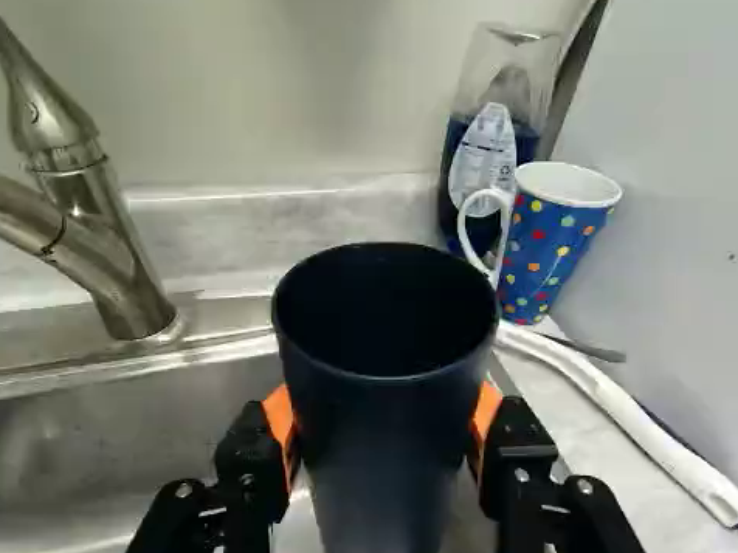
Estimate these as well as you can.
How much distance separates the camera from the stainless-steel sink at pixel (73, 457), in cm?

Roughly 33.9 cm.

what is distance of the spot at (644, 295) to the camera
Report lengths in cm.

Approximately 29.9 cm.

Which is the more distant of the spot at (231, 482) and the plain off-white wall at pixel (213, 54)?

The plain off-white wall at pixel (213, 54) is the more distant one.

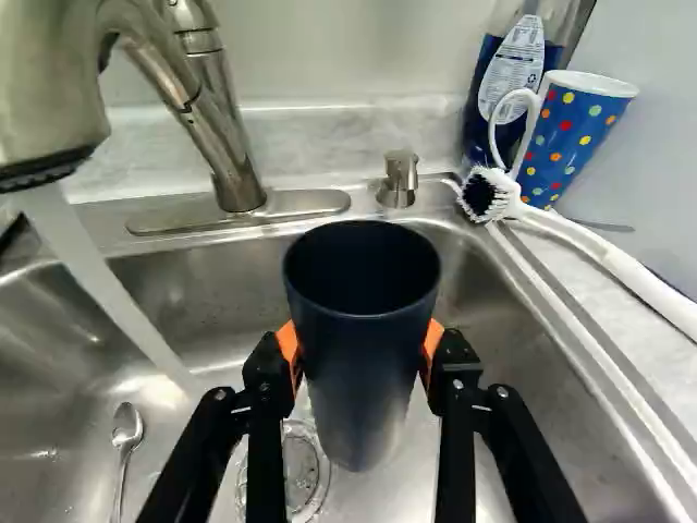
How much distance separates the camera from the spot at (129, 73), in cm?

Roughly 28.4 cm.

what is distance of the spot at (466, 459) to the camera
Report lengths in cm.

Approximately 9.2 cm.

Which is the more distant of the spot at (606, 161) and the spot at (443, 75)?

The spot at (443, 75) is the more distant one.

